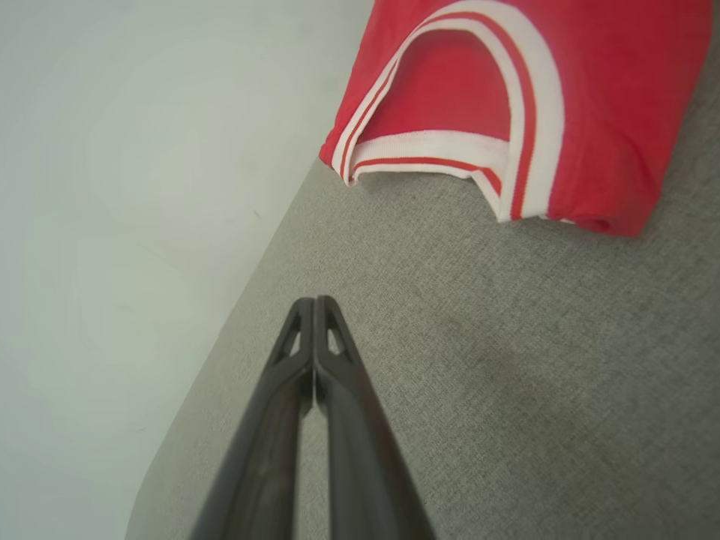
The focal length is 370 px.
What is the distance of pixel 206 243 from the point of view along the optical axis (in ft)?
1.898

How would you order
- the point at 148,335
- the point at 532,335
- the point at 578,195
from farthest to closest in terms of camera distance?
the point at 148,335, the point at 532,335, the point at 578,195

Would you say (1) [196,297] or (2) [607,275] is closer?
(2) [607,275]

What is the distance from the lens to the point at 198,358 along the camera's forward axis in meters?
0.635

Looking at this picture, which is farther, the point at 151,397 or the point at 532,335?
the point at 151,397

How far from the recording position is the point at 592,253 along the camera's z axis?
189 mm

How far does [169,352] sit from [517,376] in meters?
0.611

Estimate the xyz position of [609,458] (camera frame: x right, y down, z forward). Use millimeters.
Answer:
(103, 78, 151)

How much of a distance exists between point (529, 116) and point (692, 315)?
10.3cm

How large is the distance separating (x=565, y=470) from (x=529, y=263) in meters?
0.106

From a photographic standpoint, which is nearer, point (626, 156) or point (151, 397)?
point (626, 156)

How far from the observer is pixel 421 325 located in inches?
9.96

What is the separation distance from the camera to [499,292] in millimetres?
221

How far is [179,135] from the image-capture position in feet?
1.703

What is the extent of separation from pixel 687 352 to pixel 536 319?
0.205ft

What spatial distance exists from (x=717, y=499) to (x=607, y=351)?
63mm

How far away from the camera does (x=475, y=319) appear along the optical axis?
0.740ft

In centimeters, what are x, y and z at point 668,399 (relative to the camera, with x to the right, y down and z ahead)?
(12.0, 5.0, 14.6)

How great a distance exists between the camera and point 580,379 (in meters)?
0.172

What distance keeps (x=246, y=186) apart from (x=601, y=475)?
21.39 inches

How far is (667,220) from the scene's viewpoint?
0.169 meters

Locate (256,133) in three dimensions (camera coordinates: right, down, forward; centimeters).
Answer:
(-15.4, -20.1, 54.8)

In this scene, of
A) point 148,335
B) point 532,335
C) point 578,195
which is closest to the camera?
point 578,195
